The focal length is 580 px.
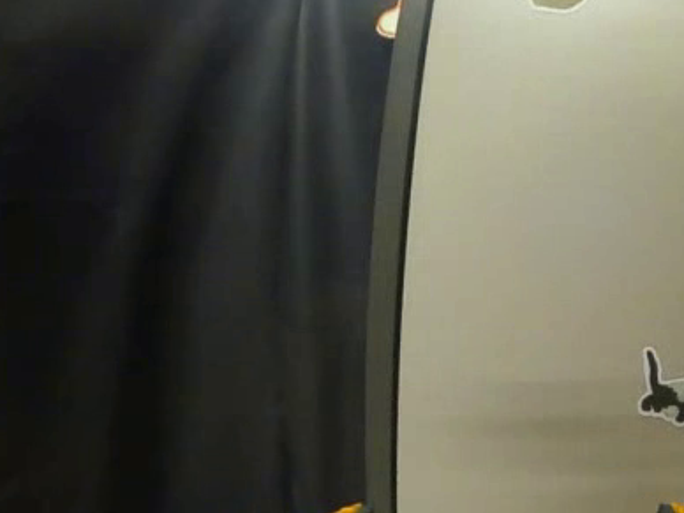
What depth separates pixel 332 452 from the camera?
26.66 inches

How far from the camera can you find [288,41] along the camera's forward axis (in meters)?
0.681

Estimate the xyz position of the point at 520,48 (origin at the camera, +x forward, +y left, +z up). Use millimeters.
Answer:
(245, -80, 115)

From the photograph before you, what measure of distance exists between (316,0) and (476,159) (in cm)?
54.4

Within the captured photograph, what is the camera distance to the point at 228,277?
652 mm

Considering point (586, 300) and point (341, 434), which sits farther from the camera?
point (341, 434)

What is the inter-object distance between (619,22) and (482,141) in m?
0.098

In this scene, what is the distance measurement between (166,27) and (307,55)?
7.34 inches

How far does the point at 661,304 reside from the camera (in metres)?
0.231

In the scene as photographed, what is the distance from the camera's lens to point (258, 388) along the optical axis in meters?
0.663

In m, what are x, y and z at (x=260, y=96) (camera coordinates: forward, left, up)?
(0.667, 0.110, 0.219)

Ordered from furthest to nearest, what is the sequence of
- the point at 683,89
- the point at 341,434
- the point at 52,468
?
the point at 341,434 > the point at 52,468 > the point at 683,89

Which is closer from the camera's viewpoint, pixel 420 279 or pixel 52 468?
pixel 420 279

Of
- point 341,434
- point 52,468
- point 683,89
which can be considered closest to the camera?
point 683,89

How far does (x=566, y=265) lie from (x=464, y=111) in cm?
9.6

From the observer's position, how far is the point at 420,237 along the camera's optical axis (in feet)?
0.875

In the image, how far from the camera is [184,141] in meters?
0.626

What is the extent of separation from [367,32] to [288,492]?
0.663 m

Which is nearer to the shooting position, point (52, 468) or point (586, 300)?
point (586, 300)

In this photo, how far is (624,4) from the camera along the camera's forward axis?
226mm

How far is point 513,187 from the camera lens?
251mm

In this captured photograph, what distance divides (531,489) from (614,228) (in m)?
0.161

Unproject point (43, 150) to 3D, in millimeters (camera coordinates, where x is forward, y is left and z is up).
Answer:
(519, 319, 119)
